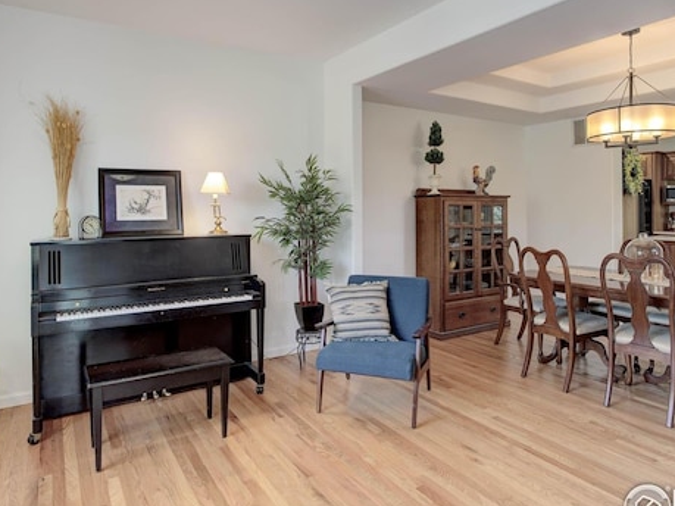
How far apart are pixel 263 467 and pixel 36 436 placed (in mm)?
1369

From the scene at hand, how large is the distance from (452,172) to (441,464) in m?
3.91

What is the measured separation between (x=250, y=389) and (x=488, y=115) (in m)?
4.21

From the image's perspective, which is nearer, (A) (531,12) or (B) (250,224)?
(A) (531,12)

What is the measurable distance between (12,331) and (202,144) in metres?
1.89

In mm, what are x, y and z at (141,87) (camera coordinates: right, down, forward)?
(-1491, -1262, 3485)

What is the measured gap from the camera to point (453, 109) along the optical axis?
17.2ft

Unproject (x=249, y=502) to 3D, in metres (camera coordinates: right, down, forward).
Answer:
(-0.39, 1.10, 2.07)

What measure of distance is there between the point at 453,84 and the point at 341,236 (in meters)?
1.84

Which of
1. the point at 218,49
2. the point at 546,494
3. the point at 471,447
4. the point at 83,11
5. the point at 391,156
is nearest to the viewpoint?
the point at 546,494

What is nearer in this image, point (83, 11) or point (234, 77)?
point (83, 11)

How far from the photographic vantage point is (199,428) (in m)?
2.78

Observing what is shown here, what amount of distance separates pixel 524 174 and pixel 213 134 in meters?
4.34

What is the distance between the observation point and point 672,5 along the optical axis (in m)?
2.57

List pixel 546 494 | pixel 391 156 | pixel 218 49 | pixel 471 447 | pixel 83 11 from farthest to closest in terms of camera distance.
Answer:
pixel 391 156 > pixel 218 49 > pixel 83 11 > pixel 471 447 > pixel 546 494

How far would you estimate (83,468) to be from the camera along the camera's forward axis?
2.35 metres

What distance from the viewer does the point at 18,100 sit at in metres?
3.07

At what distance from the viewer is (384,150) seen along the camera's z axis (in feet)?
16.6

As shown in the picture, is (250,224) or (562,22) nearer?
(562,22)

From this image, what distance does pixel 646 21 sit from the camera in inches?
110

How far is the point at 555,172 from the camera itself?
5960 mm

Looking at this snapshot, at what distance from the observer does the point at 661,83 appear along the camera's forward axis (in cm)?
443

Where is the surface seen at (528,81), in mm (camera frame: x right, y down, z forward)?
(1988, -1787, 4796)
